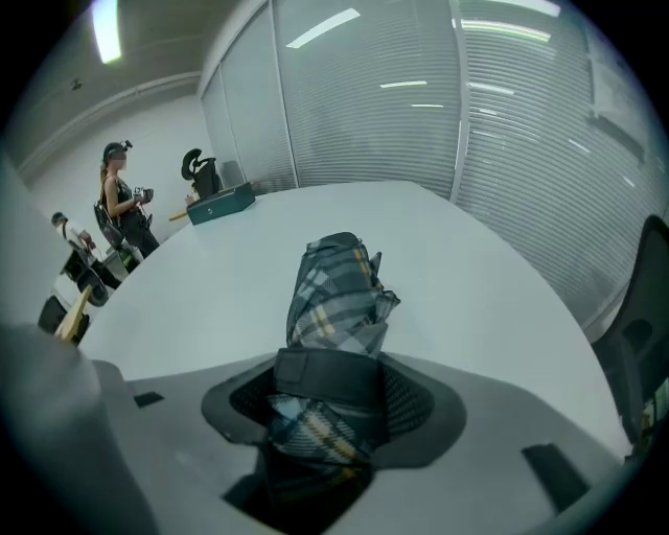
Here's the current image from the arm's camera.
[request] Is the camera closer to the spot at pixel (447, 224) than to the spot at pixel (440, 342)? Reply YES or NO.
[reply] NO
[request] Is the camera closer to the spot at pixel (300, 219) than to the spot at pixel (341, 147)? Reply YES or NO.
[reply] YES
[request] Is the camera closer to the spot at pixel (210, 306) than to the spot at pixel (247, 277)? Reply YES or NO.
[reply] YES
[request] What's the distance to the spot at pixel (406, 228) from the camera position?
[reply] 0.250 meters
[request] Tell me how far it is between the spot at pixel (247, 277) and the spot at pixel (406, 228).
[reply] 0.257 meters
